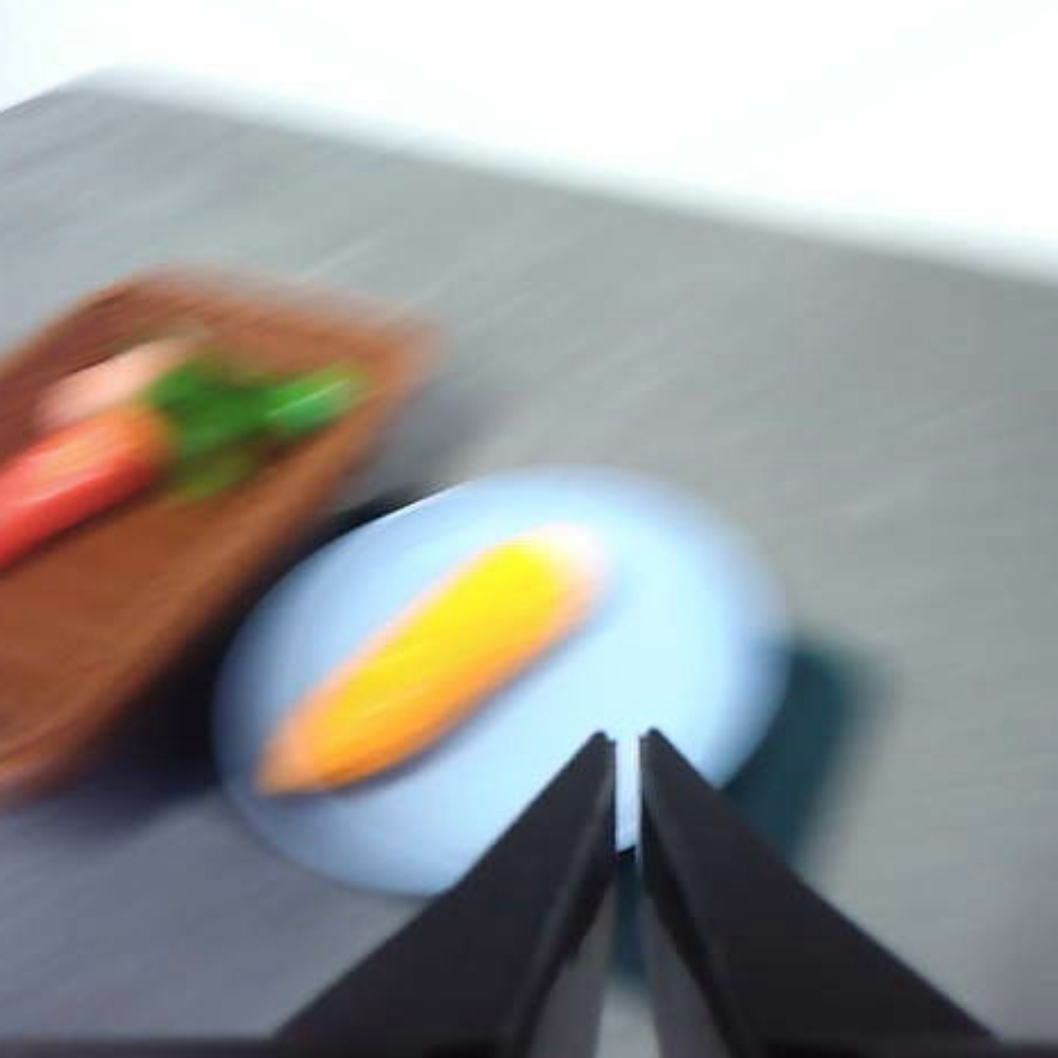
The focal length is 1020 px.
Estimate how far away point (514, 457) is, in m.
0.553
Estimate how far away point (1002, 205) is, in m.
0.682
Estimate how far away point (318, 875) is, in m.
0.371
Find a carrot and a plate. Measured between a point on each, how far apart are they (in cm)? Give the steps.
Carrot: pixel (14, 507), depth ≈ 44.8 cm
Plate: pixel (684, 657), depth ≈ 42.9 cm
Offset across the image ≈ 29.7 cm
Depth offset = 44.8 − 42.9 = 1.9 cm
Distance = √(offset across the image² + depth offset²) = √(29.7² + 1.9²) = 29.8 cm
